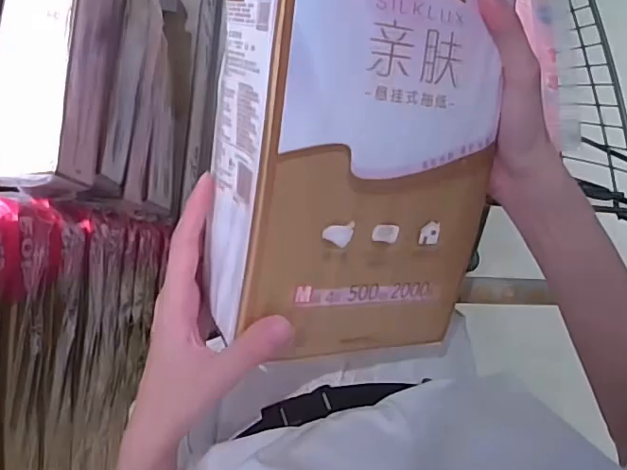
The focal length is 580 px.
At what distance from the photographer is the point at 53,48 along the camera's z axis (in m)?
0.532

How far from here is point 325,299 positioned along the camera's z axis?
332mm

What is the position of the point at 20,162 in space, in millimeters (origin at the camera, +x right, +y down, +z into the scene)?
(-294, -76, 533)

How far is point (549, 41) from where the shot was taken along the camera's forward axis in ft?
2.740

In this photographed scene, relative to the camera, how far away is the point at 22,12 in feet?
1.743

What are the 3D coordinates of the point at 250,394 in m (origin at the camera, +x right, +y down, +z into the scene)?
(-0.049, 0.132, 0.469)

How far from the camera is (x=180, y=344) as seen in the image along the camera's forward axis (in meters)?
0.331

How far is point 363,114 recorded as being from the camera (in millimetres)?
292

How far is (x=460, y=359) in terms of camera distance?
493 mm

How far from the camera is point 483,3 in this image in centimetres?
29.3

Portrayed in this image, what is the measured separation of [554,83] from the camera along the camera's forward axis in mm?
836
